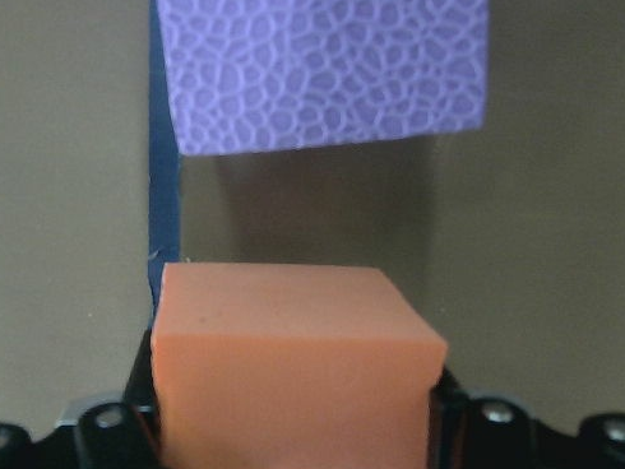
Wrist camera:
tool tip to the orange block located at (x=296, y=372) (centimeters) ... 3.6
